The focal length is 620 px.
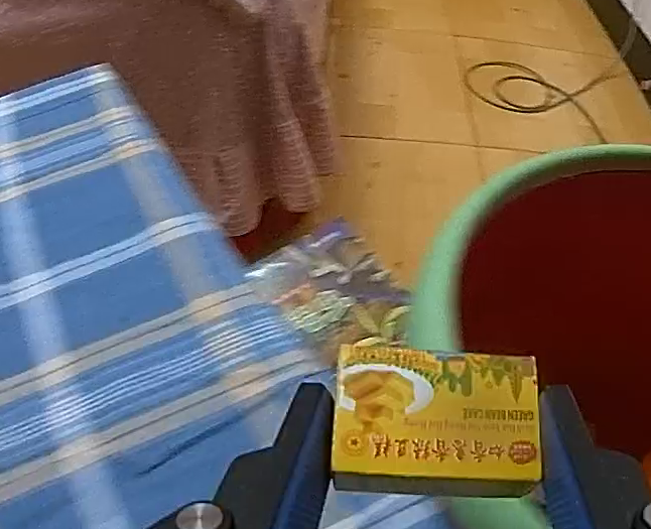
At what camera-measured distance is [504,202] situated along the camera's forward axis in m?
0.250

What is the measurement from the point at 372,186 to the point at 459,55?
0.574 m

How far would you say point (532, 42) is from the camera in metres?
1.567

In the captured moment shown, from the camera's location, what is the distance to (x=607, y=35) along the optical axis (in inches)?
64.32

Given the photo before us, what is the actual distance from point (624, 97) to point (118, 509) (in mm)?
1543

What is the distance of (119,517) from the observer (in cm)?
18.4

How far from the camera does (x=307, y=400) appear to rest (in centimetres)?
11.4

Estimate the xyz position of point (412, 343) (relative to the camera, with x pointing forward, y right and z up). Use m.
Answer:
(0.198, 0.028, -0.025)

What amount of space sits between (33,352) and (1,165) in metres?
0.127

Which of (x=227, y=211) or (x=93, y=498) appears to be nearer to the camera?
(x=93, y=498)

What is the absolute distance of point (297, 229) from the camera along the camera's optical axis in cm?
92.0

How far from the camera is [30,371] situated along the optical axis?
0.723 ft

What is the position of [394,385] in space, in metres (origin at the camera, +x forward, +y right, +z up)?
(0.115, 0.013, -0.023)

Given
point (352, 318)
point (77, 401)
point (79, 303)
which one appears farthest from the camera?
point (352, 318)

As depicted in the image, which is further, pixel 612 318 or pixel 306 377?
pixel 612 318

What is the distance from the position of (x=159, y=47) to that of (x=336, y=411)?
684mm

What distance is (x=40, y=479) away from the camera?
0.191 m

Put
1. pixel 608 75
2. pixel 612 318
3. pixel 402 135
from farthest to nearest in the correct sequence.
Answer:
pixel 608 75 → pixel 402 135 → pixel 612 318

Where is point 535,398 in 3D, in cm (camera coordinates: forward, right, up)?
(11.1, 3.9, -2.6)

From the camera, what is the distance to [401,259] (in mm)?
1017

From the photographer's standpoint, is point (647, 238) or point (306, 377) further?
point (647, 238)

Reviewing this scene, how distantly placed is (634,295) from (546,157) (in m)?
0.121

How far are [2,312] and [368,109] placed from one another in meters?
1.145
